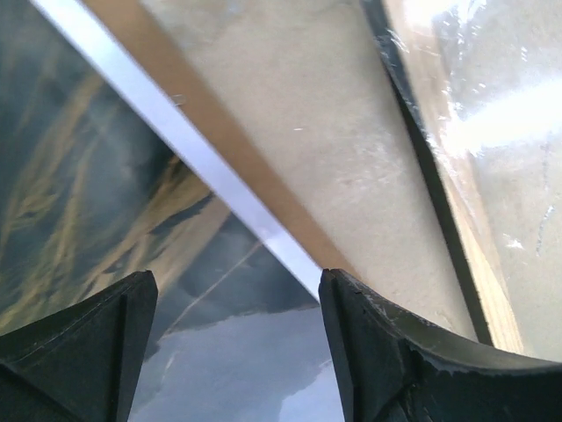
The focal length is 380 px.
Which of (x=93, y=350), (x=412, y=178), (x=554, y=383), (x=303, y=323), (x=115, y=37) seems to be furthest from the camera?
(x=303, y=323)

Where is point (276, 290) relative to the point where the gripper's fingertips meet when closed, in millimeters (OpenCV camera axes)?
(14, 15, 51)

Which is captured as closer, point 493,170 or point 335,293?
point 335,293

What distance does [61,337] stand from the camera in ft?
0.257

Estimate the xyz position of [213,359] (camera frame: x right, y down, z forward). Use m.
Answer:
(-0.038, 0.084, 0.210)

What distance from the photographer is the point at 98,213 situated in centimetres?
16.9

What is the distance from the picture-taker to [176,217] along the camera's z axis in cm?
17.5

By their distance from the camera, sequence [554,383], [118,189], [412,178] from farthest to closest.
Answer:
[412,178] → [118,189] → [554,383]

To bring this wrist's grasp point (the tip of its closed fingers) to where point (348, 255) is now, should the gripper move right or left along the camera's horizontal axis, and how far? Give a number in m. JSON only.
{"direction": "right", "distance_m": 0.051}

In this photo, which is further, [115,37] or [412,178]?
[412,178]

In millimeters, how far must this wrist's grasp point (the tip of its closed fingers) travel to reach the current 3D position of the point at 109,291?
51

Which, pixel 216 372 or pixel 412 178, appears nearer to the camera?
pixel 412 178

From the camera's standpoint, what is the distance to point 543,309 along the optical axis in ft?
0.764

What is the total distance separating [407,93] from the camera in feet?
0.557

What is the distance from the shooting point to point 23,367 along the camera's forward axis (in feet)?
0.206

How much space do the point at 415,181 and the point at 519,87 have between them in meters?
0.061

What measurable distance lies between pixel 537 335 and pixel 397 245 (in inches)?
4.82

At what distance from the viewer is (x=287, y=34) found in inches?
6.04

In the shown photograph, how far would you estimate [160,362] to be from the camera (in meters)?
0.206

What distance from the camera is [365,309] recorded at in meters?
0.104

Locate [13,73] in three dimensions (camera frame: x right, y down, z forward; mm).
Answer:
(-106, -54, 142)

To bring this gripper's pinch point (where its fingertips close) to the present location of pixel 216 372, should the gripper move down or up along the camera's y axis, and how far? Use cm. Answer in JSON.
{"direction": "down", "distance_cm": 6.6}

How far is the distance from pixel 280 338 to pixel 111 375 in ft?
0.401

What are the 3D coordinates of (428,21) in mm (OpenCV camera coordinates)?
(61, -78, 160)

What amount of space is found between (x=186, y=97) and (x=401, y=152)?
0.331 feet

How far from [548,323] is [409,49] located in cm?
19.0

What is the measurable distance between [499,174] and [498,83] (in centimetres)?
4.5
